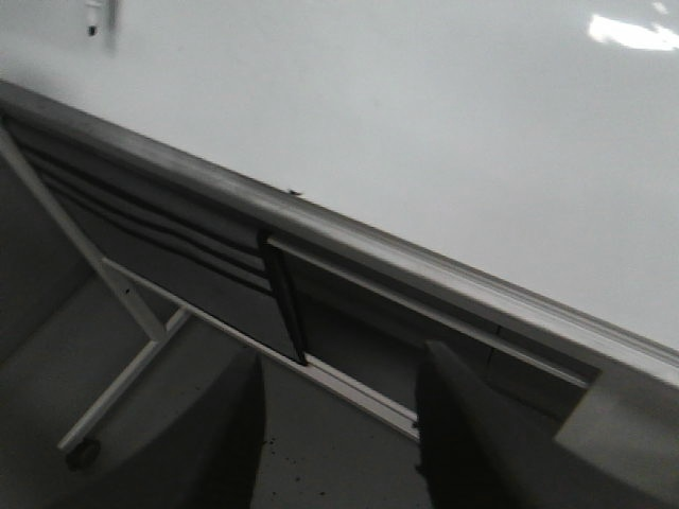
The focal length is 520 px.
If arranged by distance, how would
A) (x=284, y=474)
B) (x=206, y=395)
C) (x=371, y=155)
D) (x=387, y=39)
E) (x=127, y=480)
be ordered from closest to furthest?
(x=127, y=480), (x=206, y=395), (x=387, y=39), (x=371, y=155), (x=284, y=474)

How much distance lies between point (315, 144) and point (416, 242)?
92 mm

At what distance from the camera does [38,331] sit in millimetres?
1295

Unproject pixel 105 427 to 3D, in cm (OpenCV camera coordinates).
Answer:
(-52.0, 40.4, 114.5)

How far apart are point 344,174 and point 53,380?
45.92 inches

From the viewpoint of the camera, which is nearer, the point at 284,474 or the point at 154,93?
the point at 154,93

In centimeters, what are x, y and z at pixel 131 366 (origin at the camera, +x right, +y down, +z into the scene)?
(-46.4, 26.9, 114.0)

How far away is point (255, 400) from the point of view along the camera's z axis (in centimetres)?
10.2

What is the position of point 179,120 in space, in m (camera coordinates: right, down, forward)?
(-0.123, -0.092, 0.391)

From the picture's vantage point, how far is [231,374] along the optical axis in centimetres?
9.8

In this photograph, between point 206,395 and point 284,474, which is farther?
point 284,474

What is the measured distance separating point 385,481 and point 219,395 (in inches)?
41.19

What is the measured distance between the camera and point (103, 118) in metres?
0.431

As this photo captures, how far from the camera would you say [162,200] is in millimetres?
551

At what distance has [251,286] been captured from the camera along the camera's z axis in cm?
58.5

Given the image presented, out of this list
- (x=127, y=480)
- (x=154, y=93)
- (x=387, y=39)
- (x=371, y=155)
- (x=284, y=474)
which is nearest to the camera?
(x=127, y=480)

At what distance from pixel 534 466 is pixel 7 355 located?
4.758 feet

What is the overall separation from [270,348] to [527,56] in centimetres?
58.0

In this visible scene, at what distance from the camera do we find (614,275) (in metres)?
0.272

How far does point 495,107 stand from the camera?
0.276 meters

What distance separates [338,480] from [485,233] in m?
0.885

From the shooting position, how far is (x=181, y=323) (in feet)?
3.972

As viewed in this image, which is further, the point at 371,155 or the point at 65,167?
the point at 65,167
